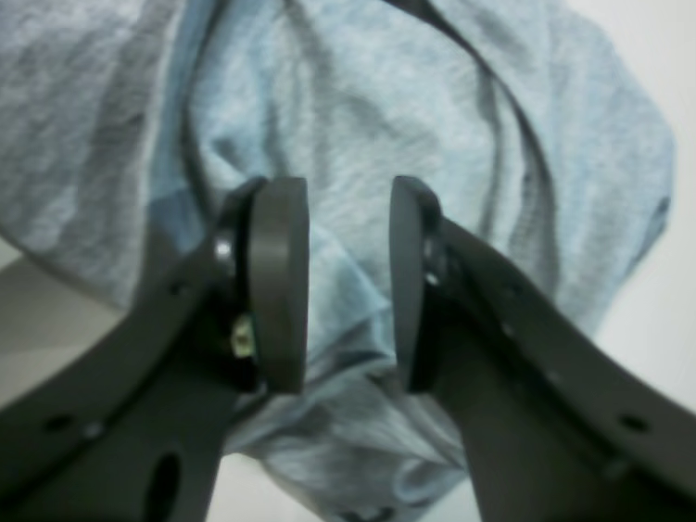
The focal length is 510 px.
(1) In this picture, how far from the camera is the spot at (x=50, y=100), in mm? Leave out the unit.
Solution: 130
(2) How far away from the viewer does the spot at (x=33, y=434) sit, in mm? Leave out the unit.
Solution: 55
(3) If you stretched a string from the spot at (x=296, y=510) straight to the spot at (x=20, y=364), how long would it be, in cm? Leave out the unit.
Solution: 10.9
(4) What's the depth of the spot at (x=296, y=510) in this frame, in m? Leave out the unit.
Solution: 0.200
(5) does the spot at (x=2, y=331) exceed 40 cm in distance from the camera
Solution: no
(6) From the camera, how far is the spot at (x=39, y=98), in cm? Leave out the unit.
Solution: 13.0
